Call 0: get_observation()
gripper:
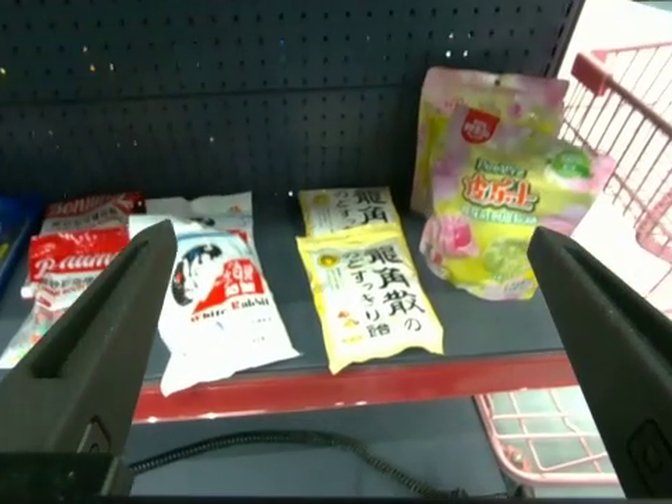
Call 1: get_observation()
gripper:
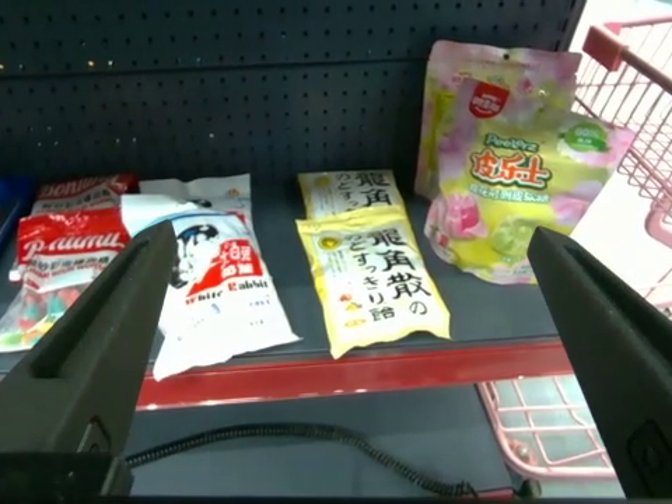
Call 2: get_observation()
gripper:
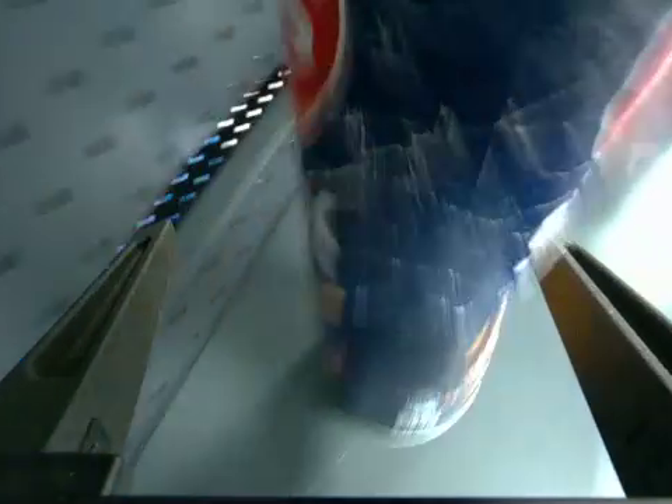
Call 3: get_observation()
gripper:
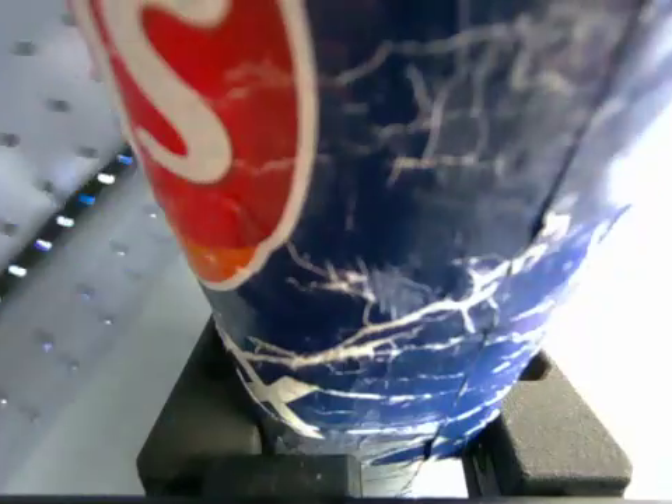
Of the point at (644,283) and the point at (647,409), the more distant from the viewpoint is the point at (644,283).
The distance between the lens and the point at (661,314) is 23.5 cm.
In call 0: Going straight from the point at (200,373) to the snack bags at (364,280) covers 18.9 cm.
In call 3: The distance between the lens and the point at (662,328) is 23.1 cm.
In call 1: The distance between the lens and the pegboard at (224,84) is 49.3 cm.
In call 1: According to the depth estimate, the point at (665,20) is 51.0 cm from the camera.
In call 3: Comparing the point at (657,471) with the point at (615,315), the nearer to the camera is the point at (657,471).
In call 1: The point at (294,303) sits 44.8 cm from the camera.
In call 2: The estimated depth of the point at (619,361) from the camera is 9.0 cm.
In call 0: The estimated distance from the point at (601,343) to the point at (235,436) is 72.2 cm.
